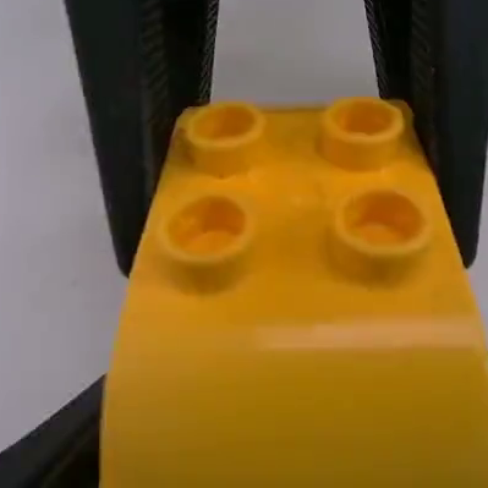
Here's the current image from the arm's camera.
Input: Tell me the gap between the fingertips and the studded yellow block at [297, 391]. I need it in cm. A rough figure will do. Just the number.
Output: 5
